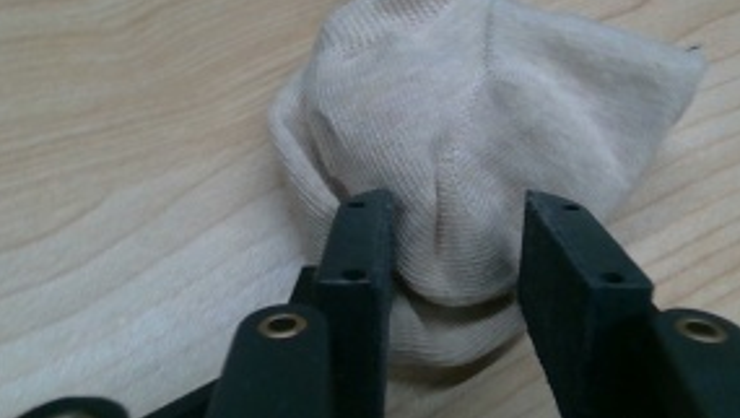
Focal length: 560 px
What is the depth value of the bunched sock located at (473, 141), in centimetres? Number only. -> 10.5
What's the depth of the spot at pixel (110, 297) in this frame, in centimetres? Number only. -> 11.1
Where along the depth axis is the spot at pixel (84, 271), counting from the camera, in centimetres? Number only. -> 11.3
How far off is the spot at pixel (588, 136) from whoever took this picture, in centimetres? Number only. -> 10.4
